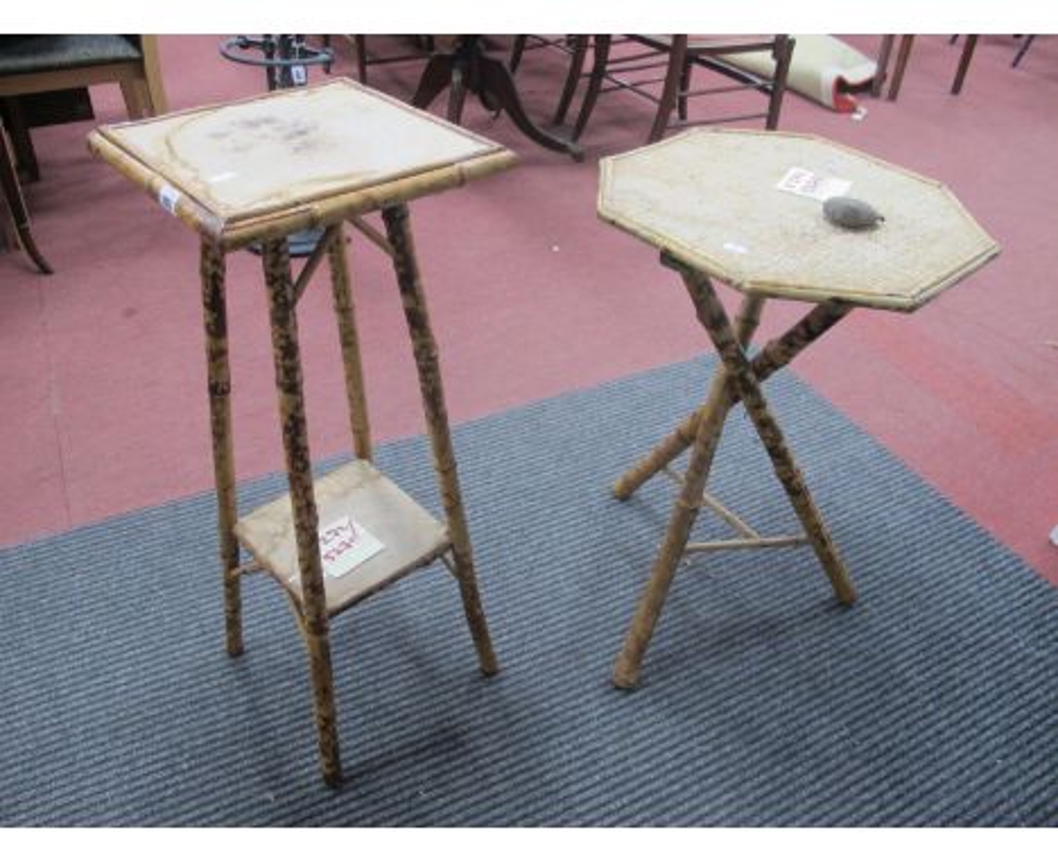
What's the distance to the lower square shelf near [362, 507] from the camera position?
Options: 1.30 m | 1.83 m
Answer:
1.83 m
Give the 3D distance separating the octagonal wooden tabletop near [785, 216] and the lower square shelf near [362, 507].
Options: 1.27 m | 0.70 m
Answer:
0.70 m
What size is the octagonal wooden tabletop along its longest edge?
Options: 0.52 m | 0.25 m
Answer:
0.52 m
